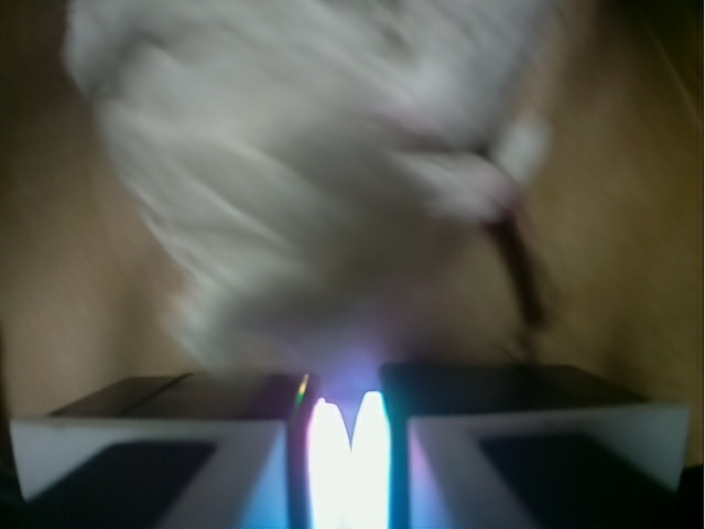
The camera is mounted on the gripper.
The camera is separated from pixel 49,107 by 0.067 metres.
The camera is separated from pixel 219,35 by 0.066 metres.
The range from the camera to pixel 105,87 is 0.068 metres.
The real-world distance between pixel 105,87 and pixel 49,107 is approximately 0.012 metres.
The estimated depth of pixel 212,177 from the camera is 0.067 metres.
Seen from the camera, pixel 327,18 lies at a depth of 0.066 metres.
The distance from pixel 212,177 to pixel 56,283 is 0.035 metres.
